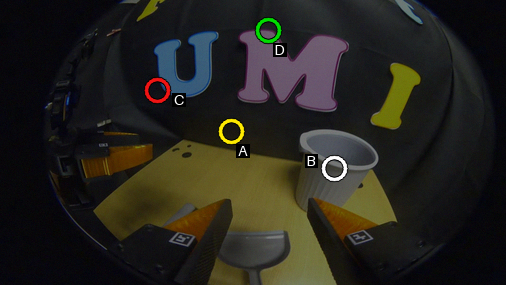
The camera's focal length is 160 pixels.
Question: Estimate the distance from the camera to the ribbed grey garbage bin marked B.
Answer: About 11.4 inches.

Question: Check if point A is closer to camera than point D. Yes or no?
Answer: No.

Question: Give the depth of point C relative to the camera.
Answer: About 21.1 inches.

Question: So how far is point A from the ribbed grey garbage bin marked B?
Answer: About 17.5 inches.

